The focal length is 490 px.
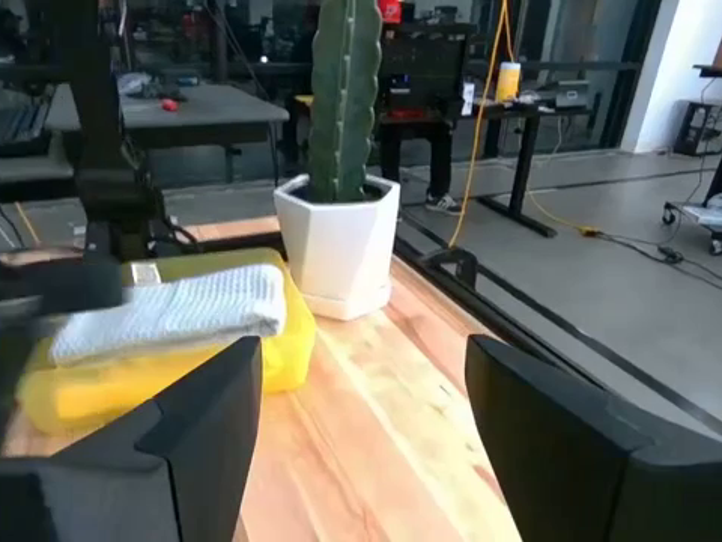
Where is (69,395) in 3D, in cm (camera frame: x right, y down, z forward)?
(-23.4, 10.0, 37.1)

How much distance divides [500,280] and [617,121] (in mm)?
3118

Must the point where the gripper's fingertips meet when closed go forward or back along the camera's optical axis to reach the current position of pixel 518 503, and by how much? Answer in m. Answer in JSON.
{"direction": "back", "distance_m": 0.023}

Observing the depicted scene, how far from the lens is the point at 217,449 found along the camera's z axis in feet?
0.237

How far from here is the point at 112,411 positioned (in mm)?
394

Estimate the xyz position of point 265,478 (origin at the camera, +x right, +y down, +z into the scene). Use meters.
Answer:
(-0.074, 0.160, 0.369)

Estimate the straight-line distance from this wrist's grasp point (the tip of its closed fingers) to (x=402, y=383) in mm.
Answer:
388

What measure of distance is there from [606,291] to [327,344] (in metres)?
2.373

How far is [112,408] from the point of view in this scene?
1.286ft

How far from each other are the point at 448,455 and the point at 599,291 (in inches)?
94.73

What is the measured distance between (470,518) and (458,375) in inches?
6.50

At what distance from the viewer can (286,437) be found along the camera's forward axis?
408 millimetres

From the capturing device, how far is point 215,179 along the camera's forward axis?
3583 millimetres

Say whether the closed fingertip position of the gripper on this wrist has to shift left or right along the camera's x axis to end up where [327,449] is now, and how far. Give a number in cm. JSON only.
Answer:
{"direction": "left", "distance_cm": 3.0}

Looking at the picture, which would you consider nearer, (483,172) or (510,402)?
(510,402)

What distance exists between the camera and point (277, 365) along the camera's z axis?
0.438 meters

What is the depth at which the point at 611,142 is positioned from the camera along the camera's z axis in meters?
4.912

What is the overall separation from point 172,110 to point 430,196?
7.922 ft

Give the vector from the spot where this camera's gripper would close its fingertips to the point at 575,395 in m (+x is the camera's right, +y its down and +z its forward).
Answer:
(0.031, 0.000, -0.032)

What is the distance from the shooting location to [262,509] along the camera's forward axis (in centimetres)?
34.4

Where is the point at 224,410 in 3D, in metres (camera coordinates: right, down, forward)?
(-0.021, 0.022, 0.074)

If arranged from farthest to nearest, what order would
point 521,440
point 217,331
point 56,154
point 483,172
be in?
1. point 483,172
2. point 56,154
3. point 217,331
4. point 521,440

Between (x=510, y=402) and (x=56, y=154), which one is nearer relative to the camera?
(x=510, y=402)

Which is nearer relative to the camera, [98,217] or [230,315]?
[230,315]

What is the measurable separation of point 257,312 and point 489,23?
11.204ft

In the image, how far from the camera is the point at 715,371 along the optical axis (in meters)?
1.997

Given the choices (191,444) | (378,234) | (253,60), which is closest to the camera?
(191,444)
